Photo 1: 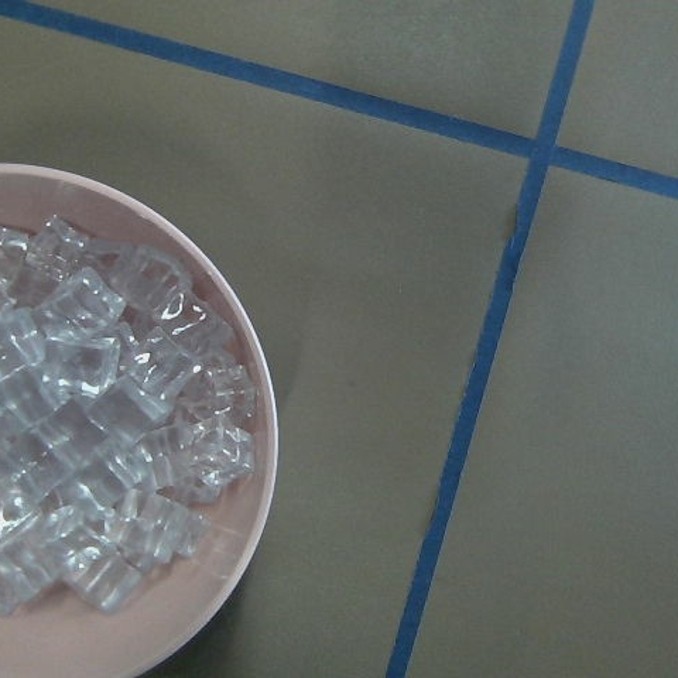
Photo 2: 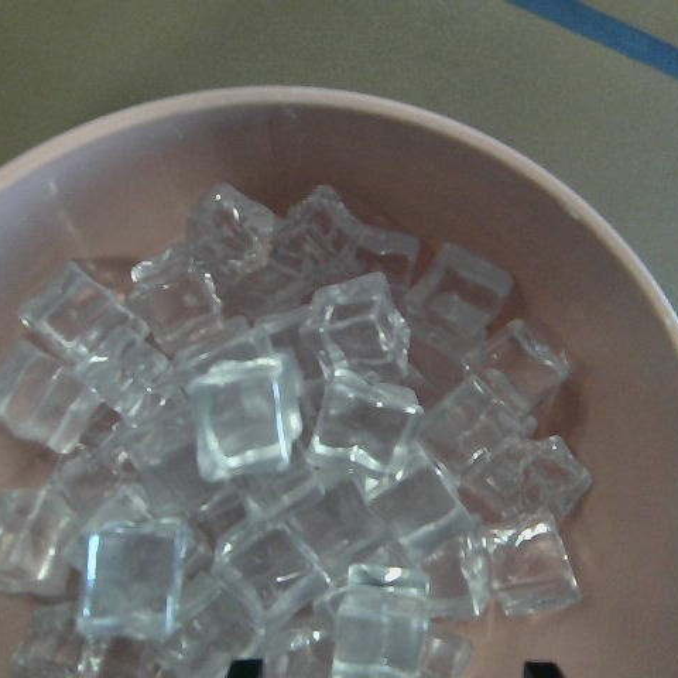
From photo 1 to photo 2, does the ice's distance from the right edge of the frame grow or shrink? shrink
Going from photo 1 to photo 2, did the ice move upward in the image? no
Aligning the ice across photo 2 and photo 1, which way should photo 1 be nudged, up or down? down
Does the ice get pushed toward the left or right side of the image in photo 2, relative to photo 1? right
